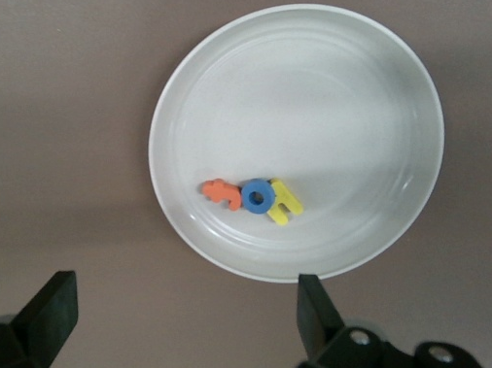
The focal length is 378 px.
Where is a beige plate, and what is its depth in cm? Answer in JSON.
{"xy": [368, 85], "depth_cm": 25.4}
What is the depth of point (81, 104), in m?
0.269
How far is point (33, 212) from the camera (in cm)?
29.6
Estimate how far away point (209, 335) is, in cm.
32.7
